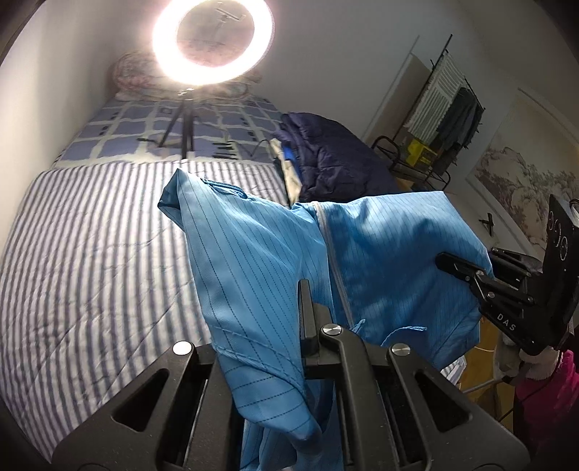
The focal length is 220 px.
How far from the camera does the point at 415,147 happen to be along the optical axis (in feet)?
6.400

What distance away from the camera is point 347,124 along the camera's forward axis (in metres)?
1.957

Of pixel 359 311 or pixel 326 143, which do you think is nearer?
pixel 359 311

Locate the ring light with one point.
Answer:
(214, 40)

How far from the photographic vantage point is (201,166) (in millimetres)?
538

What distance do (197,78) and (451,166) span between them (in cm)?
333.5

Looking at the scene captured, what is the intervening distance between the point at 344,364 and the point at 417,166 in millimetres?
2505

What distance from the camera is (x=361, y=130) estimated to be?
6.845ft

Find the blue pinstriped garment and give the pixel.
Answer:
[253,261]

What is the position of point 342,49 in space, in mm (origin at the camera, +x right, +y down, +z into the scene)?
(420, -1454, 1329)

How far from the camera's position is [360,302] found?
19.2 centimetres

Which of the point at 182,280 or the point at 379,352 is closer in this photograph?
the point at 379,352

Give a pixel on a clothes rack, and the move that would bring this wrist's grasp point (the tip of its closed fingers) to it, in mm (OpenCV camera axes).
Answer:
[449, 109], offset (1655, -1296, 1501)

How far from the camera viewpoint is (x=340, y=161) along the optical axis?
0.502 metres

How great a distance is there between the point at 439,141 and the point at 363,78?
111.6cm

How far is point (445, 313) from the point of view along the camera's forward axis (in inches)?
6.24

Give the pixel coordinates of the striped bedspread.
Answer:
(91, 254)

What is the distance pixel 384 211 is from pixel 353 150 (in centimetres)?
44.3

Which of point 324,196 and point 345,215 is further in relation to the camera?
point 324,196

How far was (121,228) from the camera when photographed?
32.8 centimetres

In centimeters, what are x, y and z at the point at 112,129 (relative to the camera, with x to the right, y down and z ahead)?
(-62.2, -34.8, 52.8)

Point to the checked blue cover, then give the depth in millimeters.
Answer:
[127, 134], 538 millimeters
